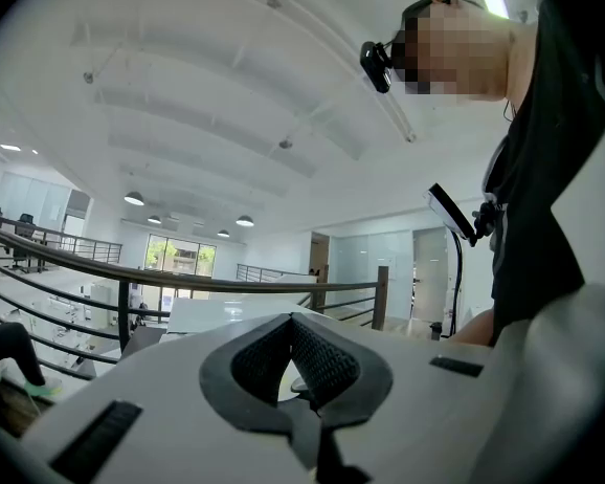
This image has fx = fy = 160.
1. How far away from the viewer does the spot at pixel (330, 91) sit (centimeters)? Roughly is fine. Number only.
154
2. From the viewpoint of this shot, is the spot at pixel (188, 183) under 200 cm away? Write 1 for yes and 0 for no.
0
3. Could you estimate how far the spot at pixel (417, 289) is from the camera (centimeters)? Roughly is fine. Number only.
309
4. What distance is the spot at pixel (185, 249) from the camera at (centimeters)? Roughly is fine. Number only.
445
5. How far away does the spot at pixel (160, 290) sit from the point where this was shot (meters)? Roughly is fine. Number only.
3.66
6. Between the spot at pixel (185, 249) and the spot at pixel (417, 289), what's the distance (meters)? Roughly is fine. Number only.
6.54
